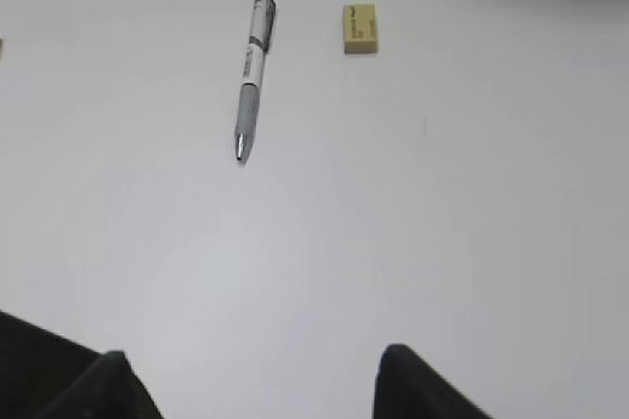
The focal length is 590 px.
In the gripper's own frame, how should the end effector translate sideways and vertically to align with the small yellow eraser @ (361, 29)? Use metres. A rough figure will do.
right: 0.08, then up: 0.05
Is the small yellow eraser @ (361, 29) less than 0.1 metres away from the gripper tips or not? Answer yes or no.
no
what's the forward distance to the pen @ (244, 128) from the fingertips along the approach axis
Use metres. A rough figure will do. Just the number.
0.28
